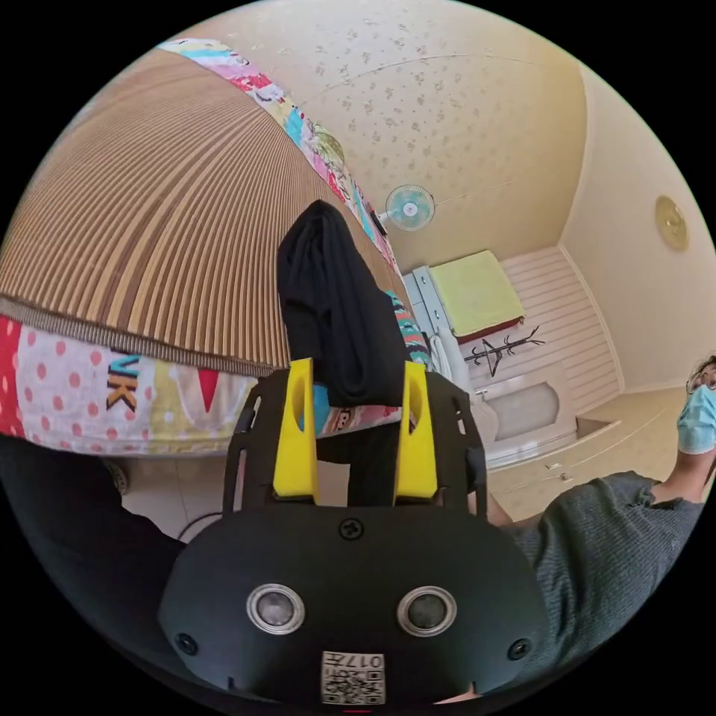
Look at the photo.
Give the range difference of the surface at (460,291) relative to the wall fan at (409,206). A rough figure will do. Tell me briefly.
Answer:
Looks like 94 centimeters.
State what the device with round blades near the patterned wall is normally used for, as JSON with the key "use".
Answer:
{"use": "moving air to cool people or a room"}
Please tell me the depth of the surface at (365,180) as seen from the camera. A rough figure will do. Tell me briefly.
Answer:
Close to 131 centimeters.
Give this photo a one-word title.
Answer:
Bedroom
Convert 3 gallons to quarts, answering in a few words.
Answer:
12 quarts
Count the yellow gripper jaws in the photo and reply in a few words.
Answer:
Two yellow jaws
